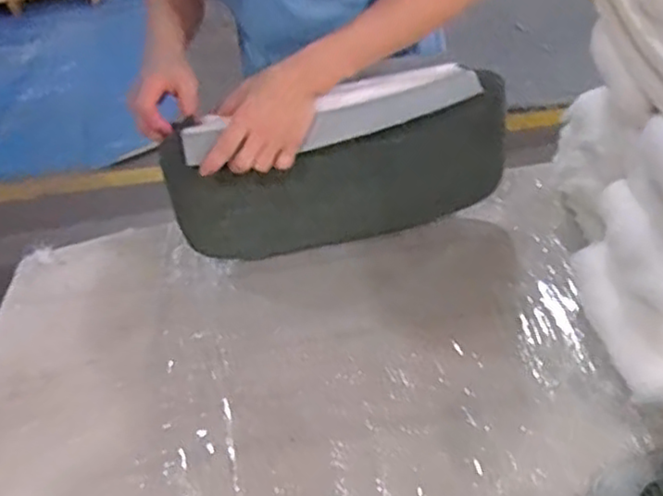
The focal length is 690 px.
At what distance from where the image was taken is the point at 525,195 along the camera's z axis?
1.034 m

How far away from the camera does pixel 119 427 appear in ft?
2.541

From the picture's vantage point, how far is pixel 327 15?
907 millimetres

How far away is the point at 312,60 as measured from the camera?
80.3 cm

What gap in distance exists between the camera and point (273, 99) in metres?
0.809

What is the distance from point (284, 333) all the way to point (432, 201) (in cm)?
28.3

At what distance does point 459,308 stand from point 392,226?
16.8 cm

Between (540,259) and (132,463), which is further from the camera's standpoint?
(540,259)

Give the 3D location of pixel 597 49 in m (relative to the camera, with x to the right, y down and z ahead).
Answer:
(0.322, -0.240, 0.839)

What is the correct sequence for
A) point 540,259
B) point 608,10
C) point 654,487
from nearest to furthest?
point 654,487 → point 608,10 → point 540,259

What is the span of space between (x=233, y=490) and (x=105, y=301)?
1.186 feet

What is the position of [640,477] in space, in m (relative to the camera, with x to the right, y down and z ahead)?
(0.291, 0.216, 0.654)

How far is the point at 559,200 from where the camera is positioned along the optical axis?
1.011 m

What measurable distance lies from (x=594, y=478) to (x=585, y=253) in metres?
0.268

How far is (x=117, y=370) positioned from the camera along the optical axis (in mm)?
839

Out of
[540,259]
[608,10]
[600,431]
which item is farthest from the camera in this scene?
[540,259]

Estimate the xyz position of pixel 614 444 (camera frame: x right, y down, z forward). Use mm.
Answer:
(280, 195, 688)

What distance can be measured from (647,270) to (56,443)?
647 millimetres

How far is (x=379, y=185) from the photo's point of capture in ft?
3.073

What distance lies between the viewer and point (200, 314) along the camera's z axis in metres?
0.897

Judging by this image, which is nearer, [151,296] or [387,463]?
[387,463]

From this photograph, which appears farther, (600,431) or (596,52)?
(596,52)

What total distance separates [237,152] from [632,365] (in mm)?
493
